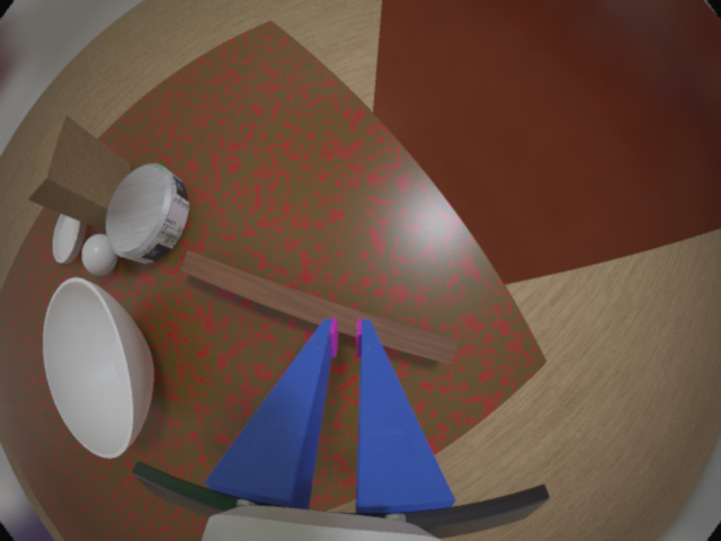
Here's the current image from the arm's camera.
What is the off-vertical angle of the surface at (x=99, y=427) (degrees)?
26 degrees
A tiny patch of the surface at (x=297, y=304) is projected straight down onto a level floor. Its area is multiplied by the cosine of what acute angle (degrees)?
0 degrees
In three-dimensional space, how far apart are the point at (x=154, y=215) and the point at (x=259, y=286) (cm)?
10.6 cm
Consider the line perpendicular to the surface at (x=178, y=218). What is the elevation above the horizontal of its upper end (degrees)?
0 degrees
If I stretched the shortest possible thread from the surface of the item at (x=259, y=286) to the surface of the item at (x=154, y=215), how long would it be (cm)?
2.7 cm
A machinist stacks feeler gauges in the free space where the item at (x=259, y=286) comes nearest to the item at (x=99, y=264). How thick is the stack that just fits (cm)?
9.4 cm
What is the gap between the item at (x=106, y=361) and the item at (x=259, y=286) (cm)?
5.5 cm
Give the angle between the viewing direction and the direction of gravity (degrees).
9 degrees
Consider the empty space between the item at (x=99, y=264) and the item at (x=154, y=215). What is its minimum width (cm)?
0.7 cm
